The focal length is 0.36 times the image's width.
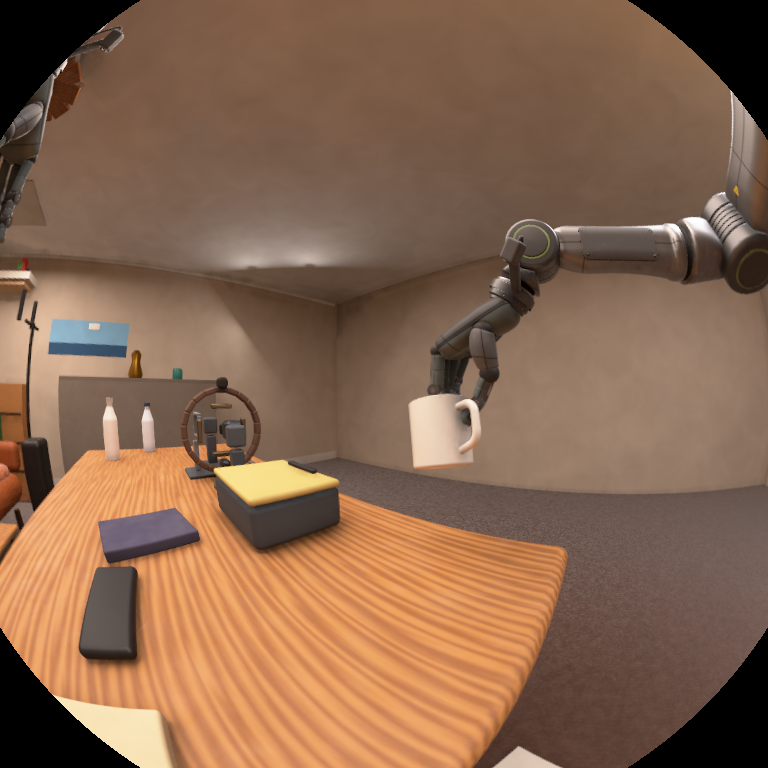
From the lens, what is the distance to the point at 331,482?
0.463m

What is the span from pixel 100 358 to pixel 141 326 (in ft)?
2.108

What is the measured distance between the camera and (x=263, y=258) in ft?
9.046

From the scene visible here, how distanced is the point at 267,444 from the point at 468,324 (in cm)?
377.8

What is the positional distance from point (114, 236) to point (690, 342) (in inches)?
226.41

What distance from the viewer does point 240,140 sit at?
42.24 inches

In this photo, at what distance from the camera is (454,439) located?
34.1 cm

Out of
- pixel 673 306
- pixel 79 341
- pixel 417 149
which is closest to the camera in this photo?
pixel 417 149

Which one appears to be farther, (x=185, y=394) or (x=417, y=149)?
(x=185, y=394)

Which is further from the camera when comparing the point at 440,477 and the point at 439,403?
the point at 440,477

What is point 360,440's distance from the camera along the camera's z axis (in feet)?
13.697

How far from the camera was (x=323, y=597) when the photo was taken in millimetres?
259

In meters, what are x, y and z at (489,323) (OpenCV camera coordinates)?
(0.131, -0.075, 0.318)

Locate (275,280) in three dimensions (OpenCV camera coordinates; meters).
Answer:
(-1.505, -1.436, 3.415)

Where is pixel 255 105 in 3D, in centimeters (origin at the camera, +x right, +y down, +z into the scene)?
(-71.8, -155.6, 83.2)

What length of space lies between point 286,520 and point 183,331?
3368 mm

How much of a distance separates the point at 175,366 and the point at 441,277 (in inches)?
137.80

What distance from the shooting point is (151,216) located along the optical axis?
149.4 cm

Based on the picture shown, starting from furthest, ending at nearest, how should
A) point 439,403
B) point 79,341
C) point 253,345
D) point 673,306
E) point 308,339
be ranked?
1. point 308,339
2. point 253,345
3. point 79,341
4. point 673,306
5. point 439,403

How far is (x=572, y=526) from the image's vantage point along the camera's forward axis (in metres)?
1.553

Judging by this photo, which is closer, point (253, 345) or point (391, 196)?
point (391, 196)

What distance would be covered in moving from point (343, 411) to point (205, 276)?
2956mm

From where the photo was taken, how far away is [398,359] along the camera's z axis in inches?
146.66
